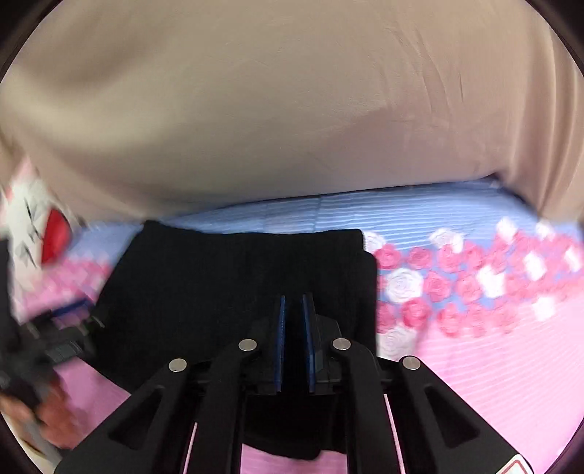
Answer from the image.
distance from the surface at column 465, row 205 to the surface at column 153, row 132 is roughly 383mm
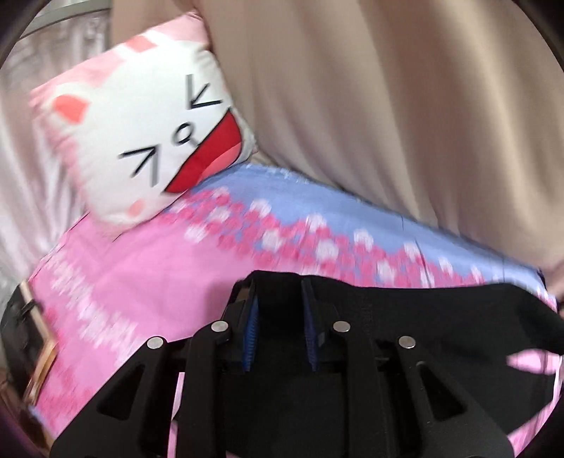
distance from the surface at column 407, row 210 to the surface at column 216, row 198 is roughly 369mm
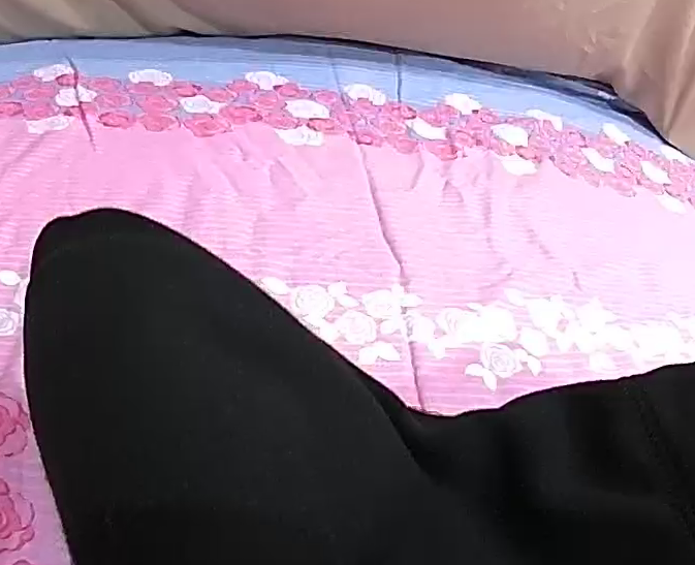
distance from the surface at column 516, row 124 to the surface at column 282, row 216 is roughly 324mm
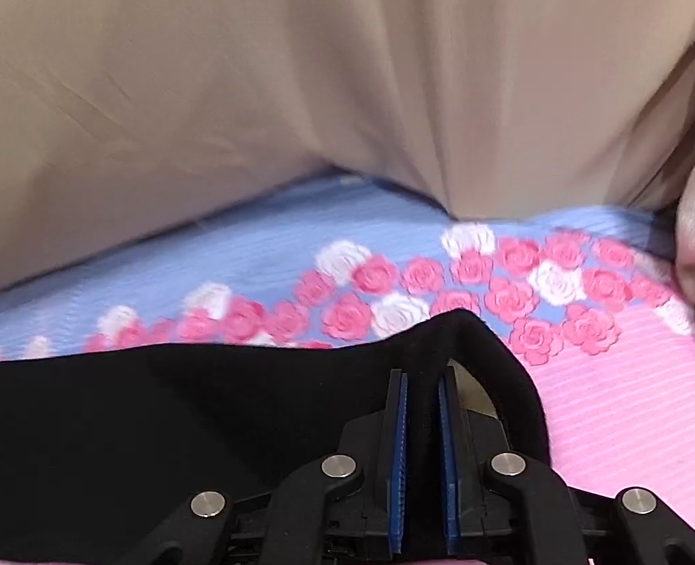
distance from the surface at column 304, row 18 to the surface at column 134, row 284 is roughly 237mm
